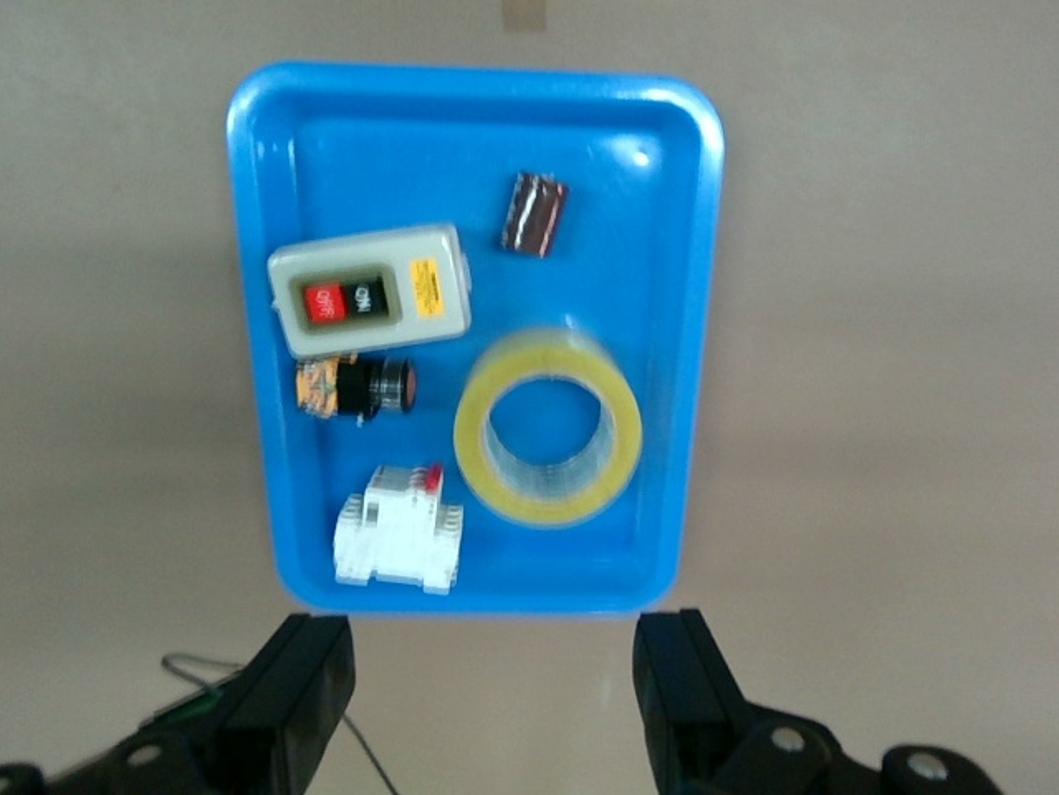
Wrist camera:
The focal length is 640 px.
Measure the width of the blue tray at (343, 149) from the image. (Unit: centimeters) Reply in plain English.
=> The estimated width of the blue tray at (343, 149) is 26.3 cm.
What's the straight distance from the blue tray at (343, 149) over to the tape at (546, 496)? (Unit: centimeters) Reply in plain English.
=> The blue tray at (343, 149) and the tape at (546, 496) are 23.4 cm apart.
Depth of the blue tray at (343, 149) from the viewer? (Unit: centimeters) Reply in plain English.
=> Seen from the camera, the blue tray at (343, 149) lies at a depth of 36.2 cm.
